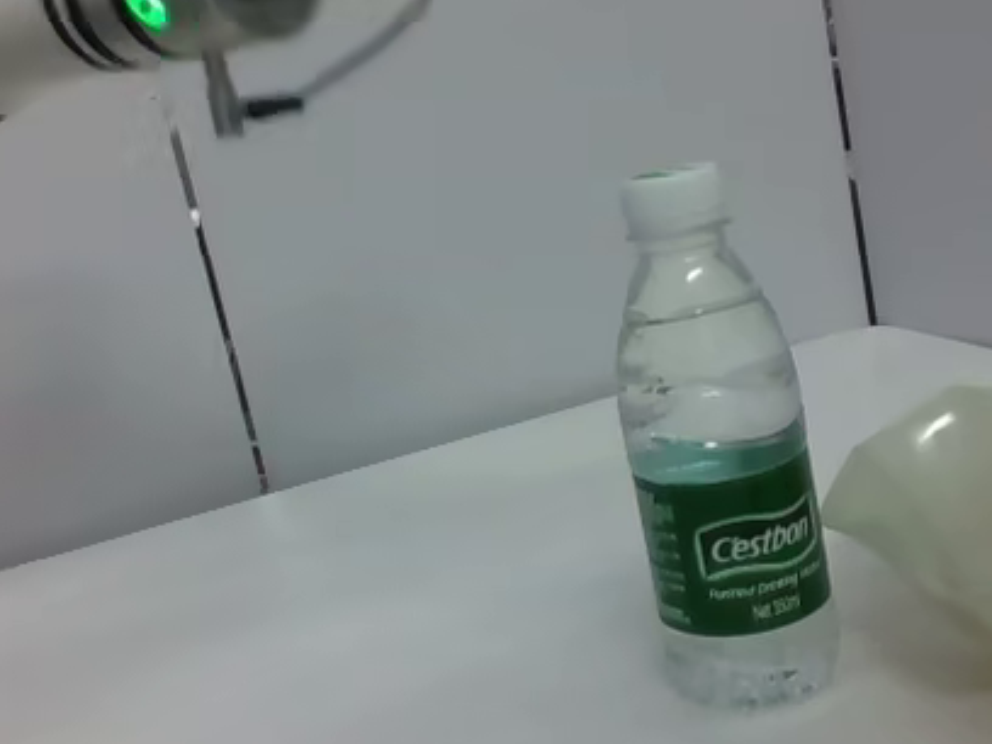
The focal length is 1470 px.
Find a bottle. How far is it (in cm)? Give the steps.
Location: (708, 373)
Endpoints: (671, 172), (760, 707)
Size in the image = √((760 - 671)² + (707 - 172)²) = 542 px
Physical size ≈ 17.7 cm
Depth = focal length · physical size / size in the image = 1470 · 17.7 / 542 = 48.0 cm
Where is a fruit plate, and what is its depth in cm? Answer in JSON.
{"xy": [930, 494], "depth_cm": 56.1}
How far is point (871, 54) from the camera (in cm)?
88.6
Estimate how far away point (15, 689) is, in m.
0.642
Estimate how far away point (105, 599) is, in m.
0.734
